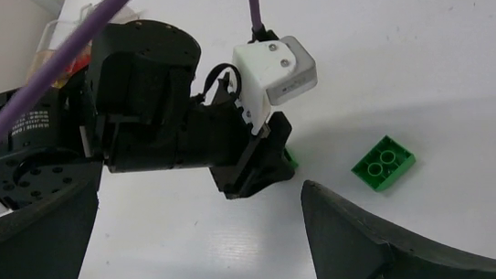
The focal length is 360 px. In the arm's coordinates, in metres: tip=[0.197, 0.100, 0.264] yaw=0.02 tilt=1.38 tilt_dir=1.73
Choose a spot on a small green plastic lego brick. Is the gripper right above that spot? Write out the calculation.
Small green plastic lego brick: at (389, 159)
Spot straight below the gripper: (360, 261)
Offset right in the image ≈ 0.045 m
Offset up in the image ≈ 0.088 m
Image right, in the arm's axes = (cos(yaw), sin(yaw)) = (cos(0.02), sin(0.02)) = (1.000, 0.020)
Image up, in the arm's axes = (-sin(yaw), cos(yaw)) = (-0.020, 1.000)
Move = offset right × image right + offset up × image up = 0.045 × (1.000, 0.020) + 0.088 × (-0.020, 1.000) = (0.043, 0.089) m
Goal = tip + move = (0.197, 0.100) + (0.043, 0.089) = (0.240, 0.189) m
Length of the move = √(0.043² + 0.089²) = 0.099 m
Lined up (within 0.02 m)? 0.099 ≥ 0.02, so no
